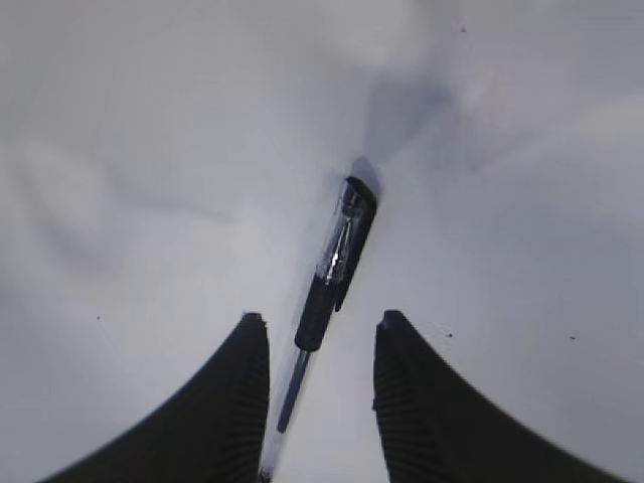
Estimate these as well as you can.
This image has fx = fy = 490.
[INFO] sideways move to the pen: right 13 mm
[INFO] distance camera to the pen: 161 mm
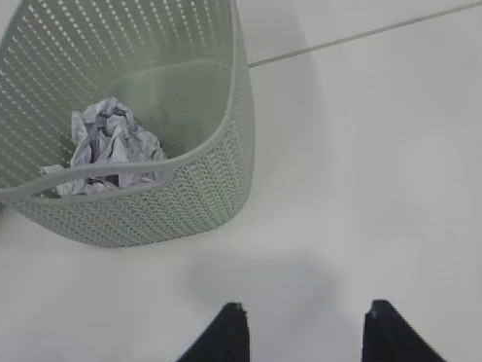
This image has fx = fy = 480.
[INFO] sideways move to the basket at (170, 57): left 107 mm
[INFO] distance camera to the basket: 412 mm
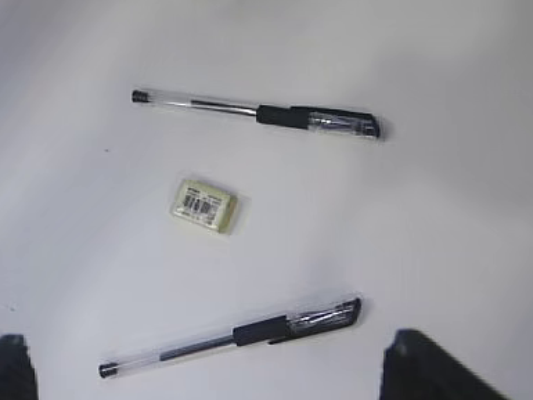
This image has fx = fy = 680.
[INFO] sideways move to the pen at (283, 328): right 44 mm
[INFO] distance camera to the pen at (283, 328): 349 mm
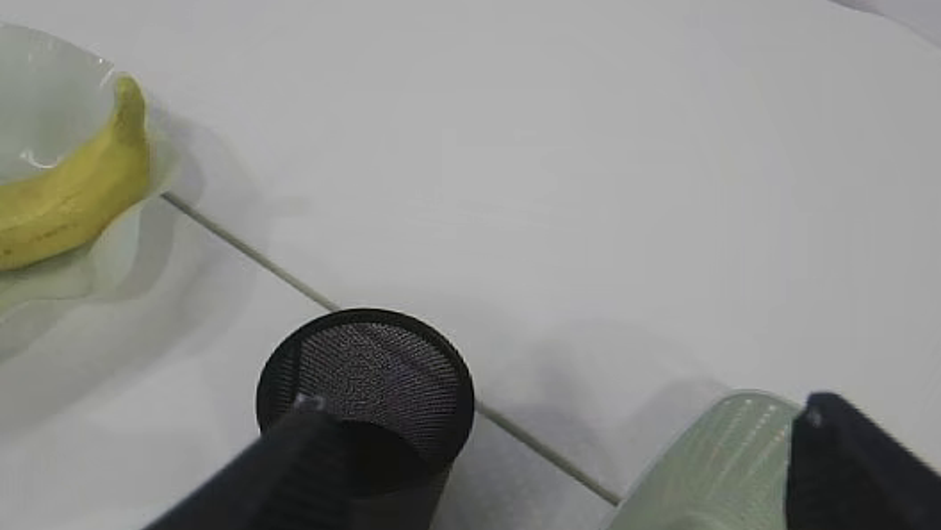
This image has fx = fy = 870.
[INFO] sideways move to the banana: left 246 mm
[INFO] distance camera to the banana: 437 mm
